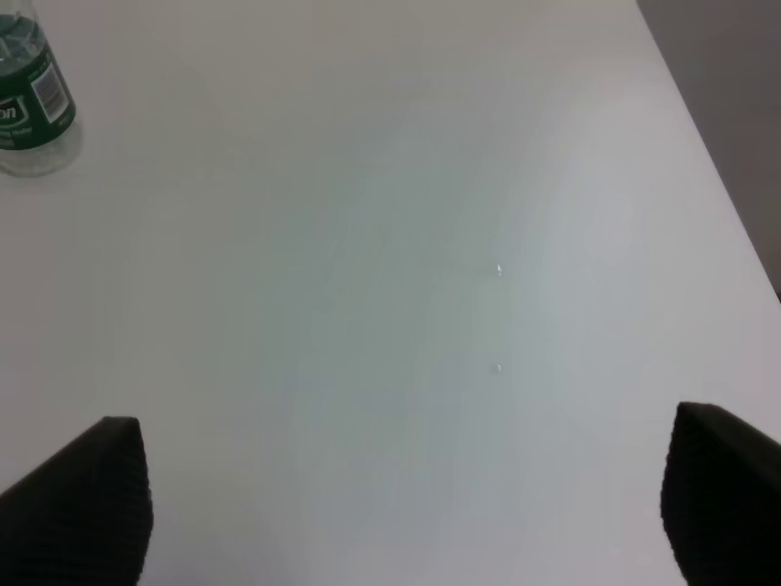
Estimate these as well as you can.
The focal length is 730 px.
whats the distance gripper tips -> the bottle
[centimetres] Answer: 39.9
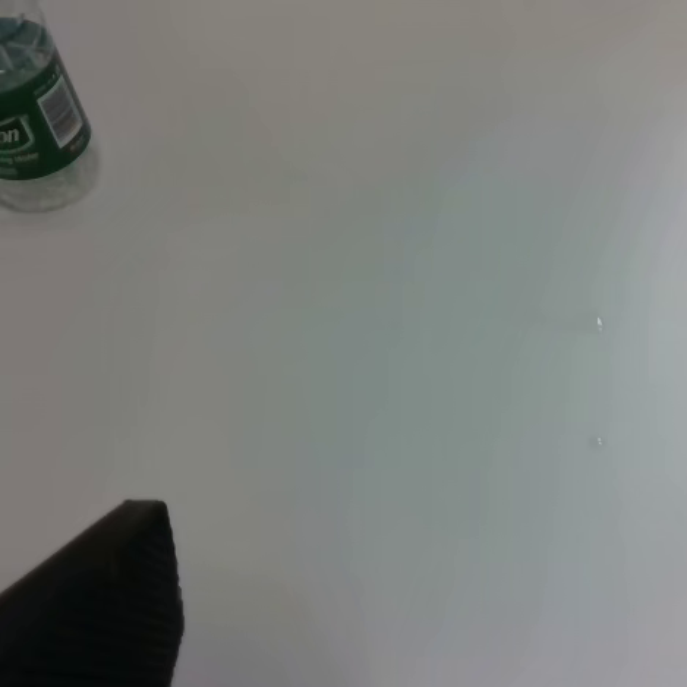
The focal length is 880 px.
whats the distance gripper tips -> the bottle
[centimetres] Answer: 39.8
